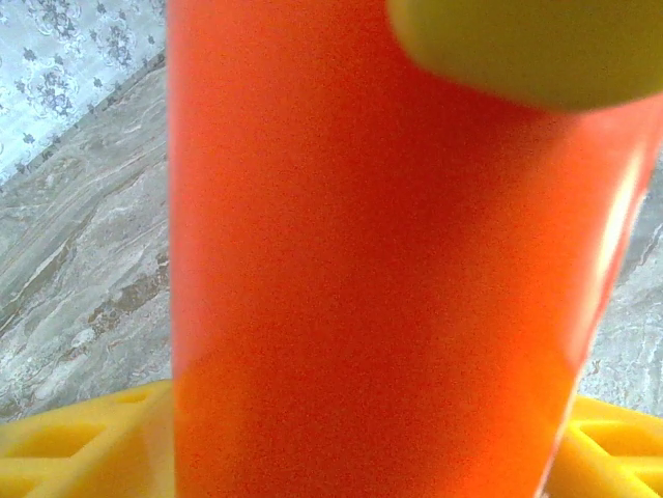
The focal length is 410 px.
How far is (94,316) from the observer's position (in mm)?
321

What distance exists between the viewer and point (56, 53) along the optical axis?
45.4cm

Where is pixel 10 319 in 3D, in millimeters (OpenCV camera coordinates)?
(-262, 56, 323)

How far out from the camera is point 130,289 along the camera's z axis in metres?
0.34

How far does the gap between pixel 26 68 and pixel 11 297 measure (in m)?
0.26

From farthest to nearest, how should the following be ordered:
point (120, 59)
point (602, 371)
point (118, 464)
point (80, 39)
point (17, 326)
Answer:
point (120, 59) → point (80, 39) → point (17, 326) → point (602, 371) → point (118, 464)

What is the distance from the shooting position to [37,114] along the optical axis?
1.475 feet

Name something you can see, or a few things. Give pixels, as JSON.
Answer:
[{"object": "bottle", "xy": [374, 270]}]

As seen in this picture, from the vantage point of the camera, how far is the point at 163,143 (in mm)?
453

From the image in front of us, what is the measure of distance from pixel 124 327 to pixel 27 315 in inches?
3.37

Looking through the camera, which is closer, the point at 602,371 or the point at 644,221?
the point at 602,371

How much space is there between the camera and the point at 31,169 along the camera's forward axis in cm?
44.5

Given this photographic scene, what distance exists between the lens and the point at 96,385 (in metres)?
0.29

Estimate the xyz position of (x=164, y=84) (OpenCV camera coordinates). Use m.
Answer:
(-0.225, -0.215, 0.527)

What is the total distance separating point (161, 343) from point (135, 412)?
25.7 cm

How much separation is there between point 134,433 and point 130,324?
282 millimetres

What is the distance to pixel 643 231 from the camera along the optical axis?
34.4 centimetres

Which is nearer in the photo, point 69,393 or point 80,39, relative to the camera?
point 69,393
